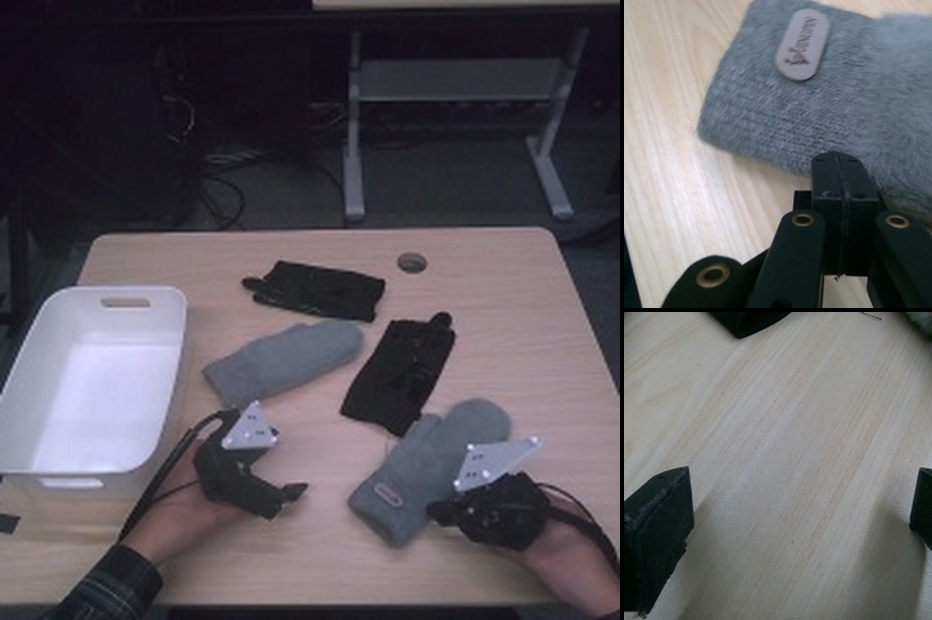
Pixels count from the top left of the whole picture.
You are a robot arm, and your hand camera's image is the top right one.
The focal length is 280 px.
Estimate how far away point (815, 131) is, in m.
0.114
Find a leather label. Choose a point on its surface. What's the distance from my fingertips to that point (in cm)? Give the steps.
Where the fingertips would meet: at (827, 170), depth ~ 11.2 cm
Leather label: at (803, 44), depth ~ 12.6 cm
Ahead = object depth - fingertip depth = 12.6 - 11.2 = 1.4 cm
Right of the fingertips ~ -1.0 cm
Down from the fingertips ~ -5.6 cm
Distance = sqrt(ahead**2 + right**2 + down**2) = sqrt(1.4**2 + (-1.0)**2 + (-5.6)**2) = 5.9 cm
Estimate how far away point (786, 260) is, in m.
0.056
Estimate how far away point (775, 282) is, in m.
0.051
